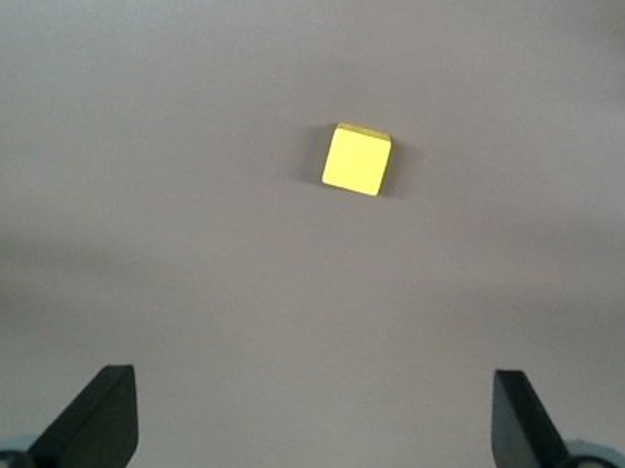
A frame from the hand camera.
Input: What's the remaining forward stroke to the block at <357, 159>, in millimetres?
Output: Close to 363 mm.
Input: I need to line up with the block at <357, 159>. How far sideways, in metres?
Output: Roughly 0.01 m to the right for the block at <357, 159>.
